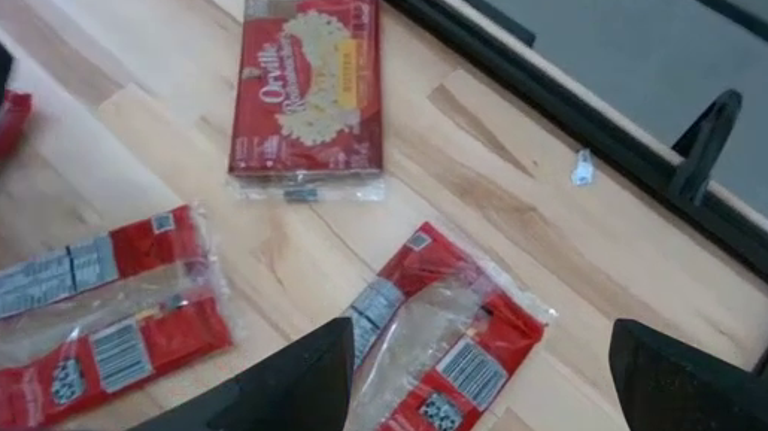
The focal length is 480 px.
Question: open gripper how much for the barcode at (x=469, y=367)? Answer in meters.
Answer: 0.037

Question: Camera-to-barcode at (x=469, y=367) range? Answer in meters.
Answer: 0.291

